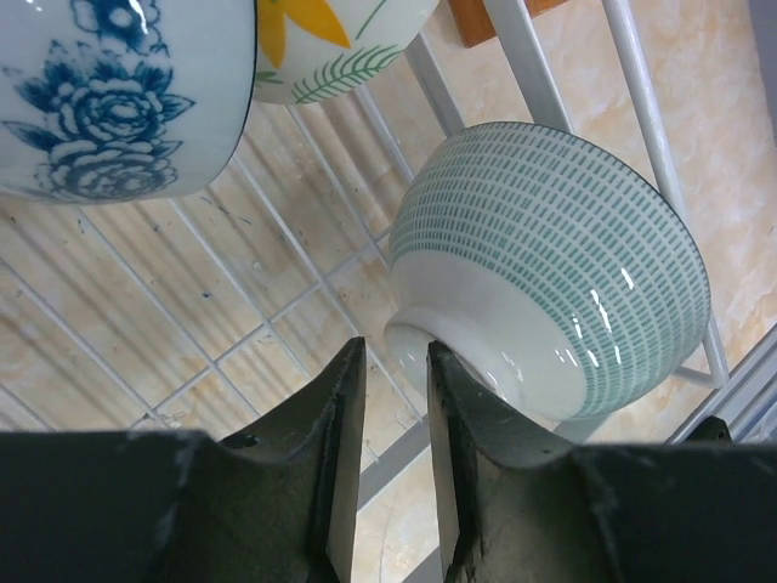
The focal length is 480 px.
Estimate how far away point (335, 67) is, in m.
0.130
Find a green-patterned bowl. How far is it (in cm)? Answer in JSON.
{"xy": [540, 258], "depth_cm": 12.4}
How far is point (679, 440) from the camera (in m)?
0.381
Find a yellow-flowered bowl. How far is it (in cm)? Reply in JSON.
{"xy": [322, 47], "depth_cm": 11.9}
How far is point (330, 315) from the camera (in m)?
0.242
